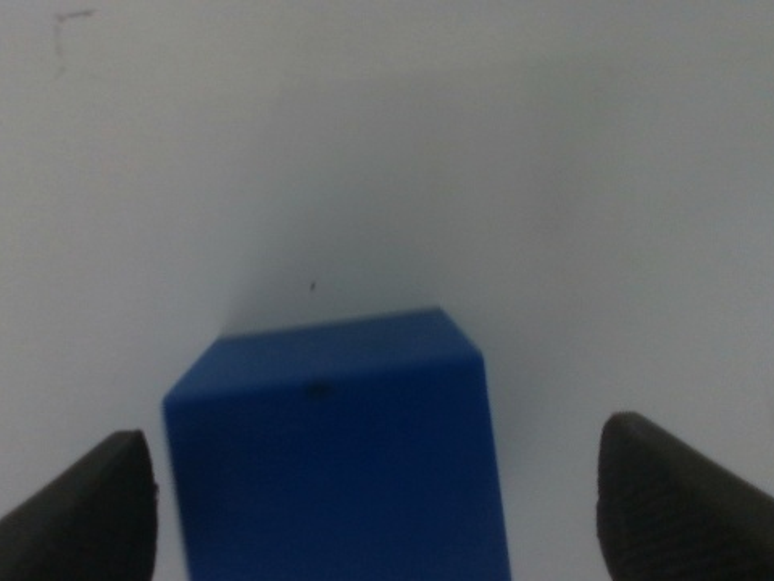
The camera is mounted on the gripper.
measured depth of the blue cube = 13 centimeters
